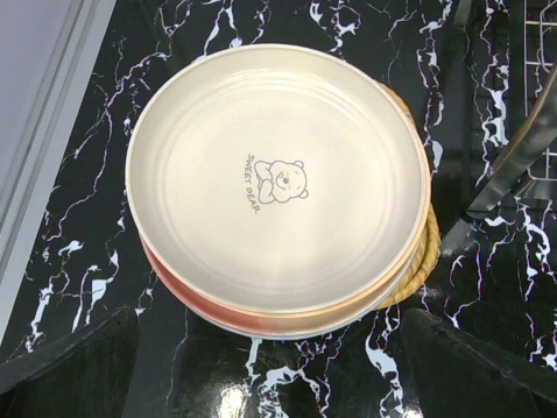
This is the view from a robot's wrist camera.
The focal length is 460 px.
| the cream plate @ (276,190) physical width (cm) | 19.7 |
| the cream plate @ (276,190) ↔ the pink-rimmed plate @ (211,310) distance (cm) | 9.4 |
